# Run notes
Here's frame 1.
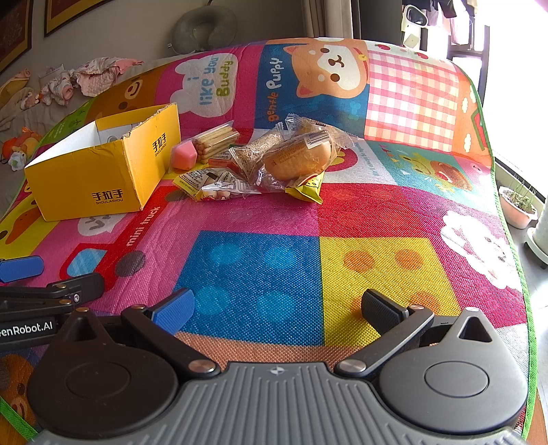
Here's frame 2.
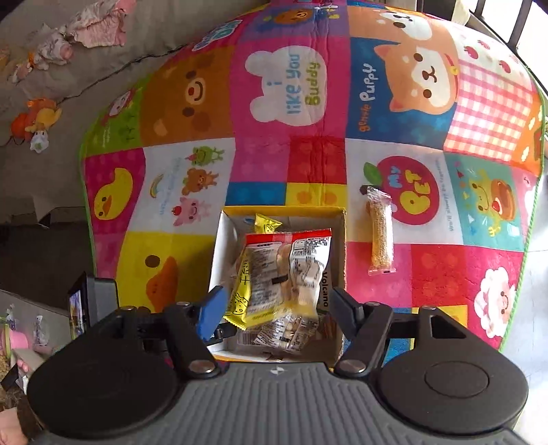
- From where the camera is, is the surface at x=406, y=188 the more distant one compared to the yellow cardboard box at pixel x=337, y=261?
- Yes.
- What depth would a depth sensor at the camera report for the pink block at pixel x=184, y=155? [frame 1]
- Around 28.3 cm.
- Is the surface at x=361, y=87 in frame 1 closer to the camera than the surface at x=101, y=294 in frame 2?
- No.
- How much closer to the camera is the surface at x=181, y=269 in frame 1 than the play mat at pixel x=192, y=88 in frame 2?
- 21.7 cm.
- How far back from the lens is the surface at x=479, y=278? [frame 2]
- Around 31.0 cm.
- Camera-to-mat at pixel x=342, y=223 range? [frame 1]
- Around 20.9 cm.
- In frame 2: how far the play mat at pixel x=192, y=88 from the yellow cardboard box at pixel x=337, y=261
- Around 37.3 cm.
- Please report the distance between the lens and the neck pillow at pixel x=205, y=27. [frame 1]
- Around 90.5 cm.
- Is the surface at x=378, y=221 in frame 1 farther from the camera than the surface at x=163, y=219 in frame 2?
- No.
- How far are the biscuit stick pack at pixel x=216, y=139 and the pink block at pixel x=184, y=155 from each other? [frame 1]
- Around 5.5 cm.
